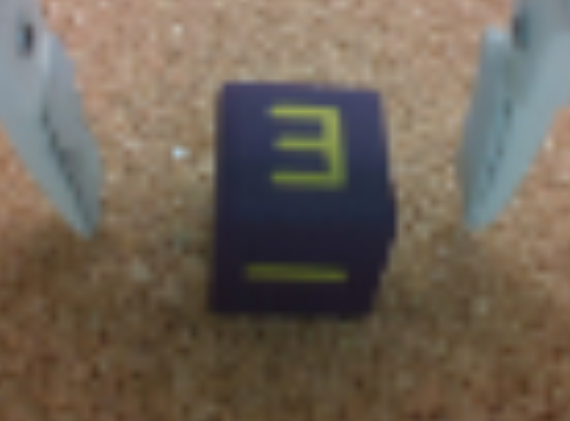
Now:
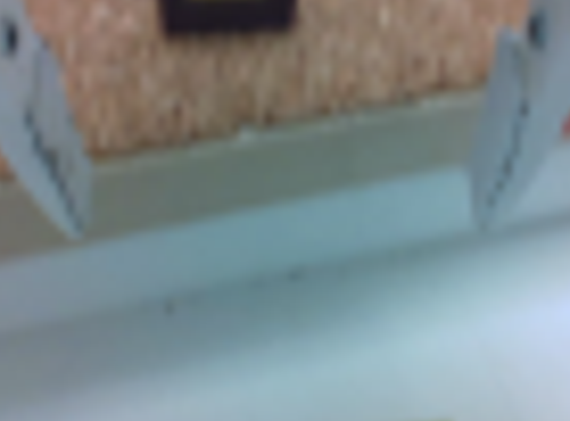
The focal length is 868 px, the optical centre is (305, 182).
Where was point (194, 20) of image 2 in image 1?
[249, 303]
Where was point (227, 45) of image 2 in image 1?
[286, 332]
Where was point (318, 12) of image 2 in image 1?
[399, 294]
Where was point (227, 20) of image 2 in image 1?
[289, 305]
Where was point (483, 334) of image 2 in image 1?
out of view
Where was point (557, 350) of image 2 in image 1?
out of view
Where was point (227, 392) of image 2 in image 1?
out of view
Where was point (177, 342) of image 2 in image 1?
out of view
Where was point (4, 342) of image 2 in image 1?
out of view
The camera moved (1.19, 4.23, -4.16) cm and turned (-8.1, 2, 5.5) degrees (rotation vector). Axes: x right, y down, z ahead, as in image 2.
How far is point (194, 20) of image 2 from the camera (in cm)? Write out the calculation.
Match in image 1: (249, 303)
Lens distortion: small
Without the rotation = (249, 303) rotated by (8.1, -2, -5.5) degrees = (225, 186)
Parallax in y = 186 - 20 = 166 px
Pixels from centre = 186 - 182 = 4 px
Depth = (focal length * move down - pixels from centre * move ahead) / parallax = (868 * 4.23 - 4 * (-4.16)) / 166 = (3671.64 - (-16.64)) / 166 = 3688.28 / 166 = 22.2 cm
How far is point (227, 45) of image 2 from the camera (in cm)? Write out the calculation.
Match in image 1: (286, 332)
Lens distortion: small
Without the rotation = (286, 332) rotated by (8.1, -2, -5.5) degrees = (265, 211)
Parallax in y = 211 - 45 = 166 px
Pixels from centre = 211 - 182 = 29 px
Depth = (focal length * move down - pixels from centre * move ahead) / parallax = (868 * 4.23 - 29 * (-4.16)) / 166 = (3671.64 - (-120.64)) / 166 = 3792.28 / 166 = 22.8 cm
